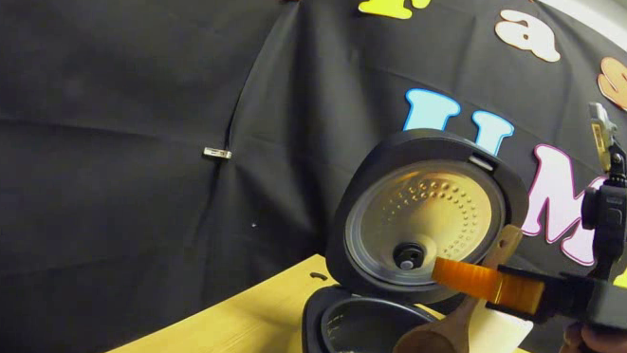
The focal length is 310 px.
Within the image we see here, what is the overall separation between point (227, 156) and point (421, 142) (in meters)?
0.759

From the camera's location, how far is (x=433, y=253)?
14.74 inches

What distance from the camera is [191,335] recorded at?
1.215 ft

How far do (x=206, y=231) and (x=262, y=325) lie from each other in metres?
0.561

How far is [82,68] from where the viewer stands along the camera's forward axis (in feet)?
1.525

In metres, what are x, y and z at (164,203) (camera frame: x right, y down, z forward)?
(-0.422, 0.072, 0.788)

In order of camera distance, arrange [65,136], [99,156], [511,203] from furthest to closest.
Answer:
[99,156], [65,136], [511,203]

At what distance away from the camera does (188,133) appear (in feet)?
2.651

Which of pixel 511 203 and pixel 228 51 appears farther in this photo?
pixel 228 51

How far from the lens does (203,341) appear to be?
0.368 meters

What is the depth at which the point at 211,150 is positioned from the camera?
2.946 feet

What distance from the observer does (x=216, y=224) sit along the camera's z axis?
0.952m

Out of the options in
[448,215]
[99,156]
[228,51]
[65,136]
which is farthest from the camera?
[228,51]

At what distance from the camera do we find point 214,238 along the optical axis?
37.26 inches

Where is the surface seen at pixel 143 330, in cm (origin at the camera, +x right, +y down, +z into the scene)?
(-57.3, 56.1, 77.3)

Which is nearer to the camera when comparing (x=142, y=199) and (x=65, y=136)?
(x=65, y=136)

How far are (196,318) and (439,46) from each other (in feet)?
3.489

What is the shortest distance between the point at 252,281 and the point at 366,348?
0.664 metres

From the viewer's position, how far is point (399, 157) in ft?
0.992

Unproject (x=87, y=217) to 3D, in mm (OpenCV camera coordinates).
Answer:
(-529, 81, 567)

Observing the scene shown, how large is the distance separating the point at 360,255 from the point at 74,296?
2.362 ft

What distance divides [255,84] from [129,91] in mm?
457
